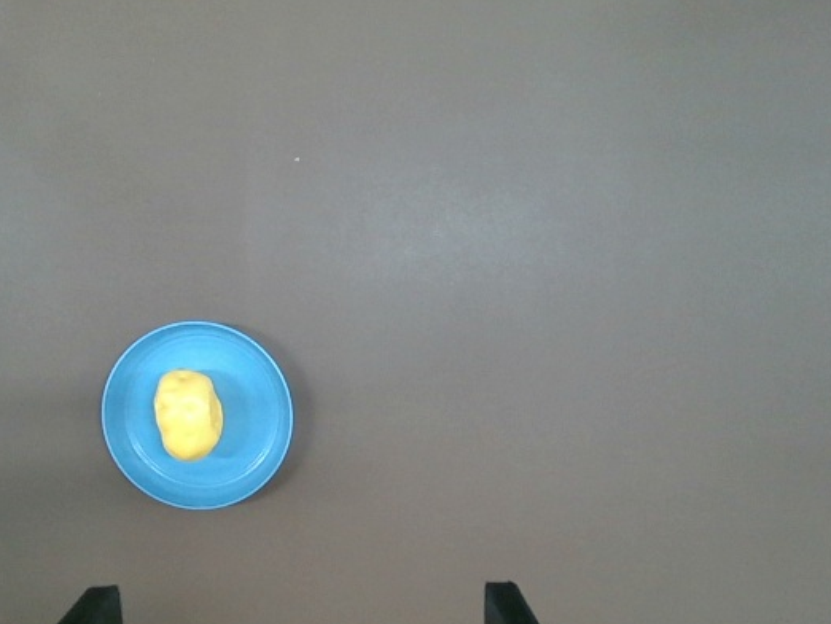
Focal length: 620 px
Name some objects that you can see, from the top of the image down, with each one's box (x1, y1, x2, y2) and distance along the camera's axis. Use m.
blue plate: [102, 322, 293, 509]; 0.651 m
yellow potato: [154, 369, 223, 462]; 0.604 m

